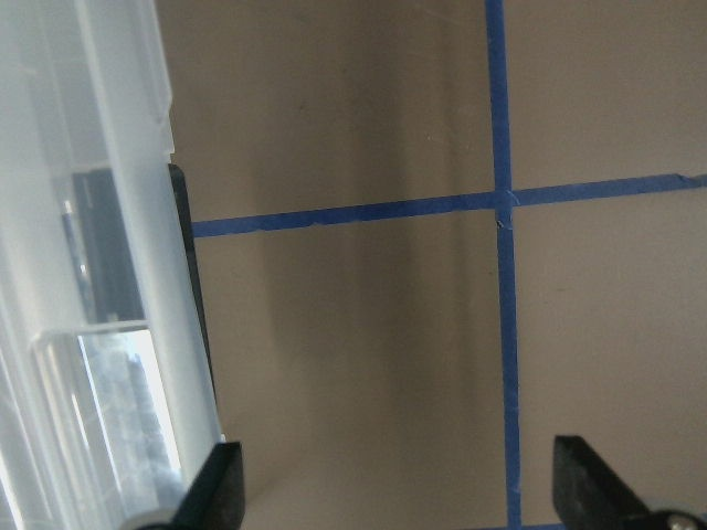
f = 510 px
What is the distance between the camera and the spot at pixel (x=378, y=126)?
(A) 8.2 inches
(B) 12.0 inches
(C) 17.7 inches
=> B
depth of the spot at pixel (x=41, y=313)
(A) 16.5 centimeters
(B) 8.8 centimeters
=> A
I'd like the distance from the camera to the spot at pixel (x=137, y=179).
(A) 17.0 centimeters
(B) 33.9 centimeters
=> A
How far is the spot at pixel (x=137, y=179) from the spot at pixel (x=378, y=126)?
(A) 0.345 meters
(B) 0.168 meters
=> B
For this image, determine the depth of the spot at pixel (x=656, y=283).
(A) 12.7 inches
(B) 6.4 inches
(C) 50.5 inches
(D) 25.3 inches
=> A
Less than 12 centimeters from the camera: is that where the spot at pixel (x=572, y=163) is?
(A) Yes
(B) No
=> B
